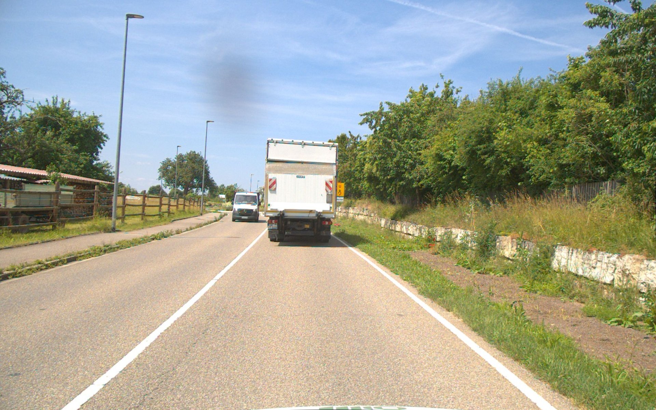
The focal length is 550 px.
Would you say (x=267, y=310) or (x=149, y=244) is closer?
(x=267, y=310)

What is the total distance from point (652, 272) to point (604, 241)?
74.7 inches

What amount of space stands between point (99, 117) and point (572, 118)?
38228mm

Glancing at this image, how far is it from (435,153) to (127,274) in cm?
1542

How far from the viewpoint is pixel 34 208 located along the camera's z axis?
19100mm

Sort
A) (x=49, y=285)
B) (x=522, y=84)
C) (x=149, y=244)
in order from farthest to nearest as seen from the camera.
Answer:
1. (x=522, y=84)
2. (x=149, y=244)
3. (x=49, y=285)

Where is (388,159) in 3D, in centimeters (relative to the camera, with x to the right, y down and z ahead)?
(280, -207, 2820)

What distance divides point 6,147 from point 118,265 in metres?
25.3

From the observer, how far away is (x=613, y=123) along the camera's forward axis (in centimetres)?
1266

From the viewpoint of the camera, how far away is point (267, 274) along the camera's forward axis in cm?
1192

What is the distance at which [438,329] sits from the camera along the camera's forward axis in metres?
6.84

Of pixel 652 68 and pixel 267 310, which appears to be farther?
pixel 652 68

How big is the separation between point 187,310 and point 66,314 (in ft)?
5.10

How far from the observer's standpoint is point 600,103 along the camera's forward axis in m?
13.4

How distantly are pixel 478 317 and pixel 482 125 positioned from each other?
12.2 m

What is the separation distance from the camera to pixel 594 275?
380 inches

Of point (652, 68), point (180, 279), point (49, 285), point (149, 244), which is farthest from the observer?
point (149, 244)

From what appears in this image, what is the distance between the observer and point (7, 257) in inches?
479

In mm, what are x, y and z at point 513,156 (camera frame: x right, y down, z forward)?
(6018, -1425, 18401)

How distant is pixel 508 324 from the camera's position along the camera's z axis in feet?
22.5

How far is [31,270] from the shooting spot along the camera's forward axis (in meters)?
11.0

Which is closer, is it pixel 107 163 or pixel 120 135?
pixel 120 135

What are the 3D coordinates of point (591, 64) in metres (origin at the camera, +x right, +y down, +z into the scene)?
(6.42, -3.26, 13.73)
